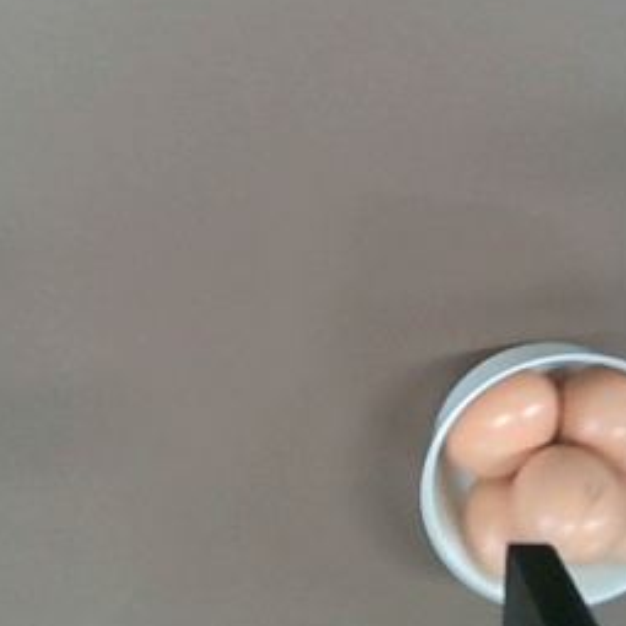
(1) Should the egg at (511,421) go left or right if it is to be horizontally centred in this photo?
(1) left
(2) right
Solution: (1) left
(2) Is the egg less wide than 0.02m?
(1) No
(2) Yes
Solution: (1) No
